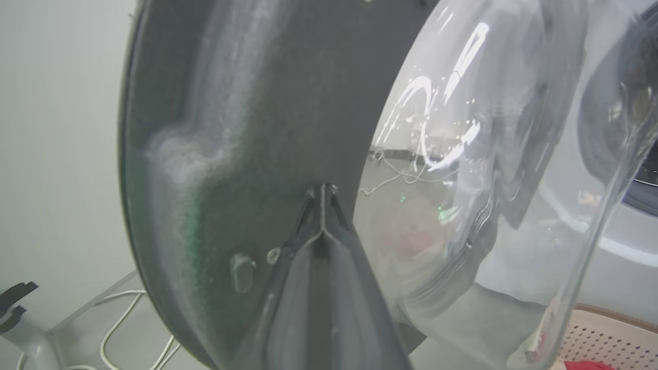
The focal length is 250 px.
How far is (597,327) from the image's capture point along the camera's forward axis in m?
0.40

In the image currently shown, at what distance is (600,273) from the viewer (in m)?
0.40

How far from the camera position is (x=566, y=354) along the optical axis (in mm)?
423
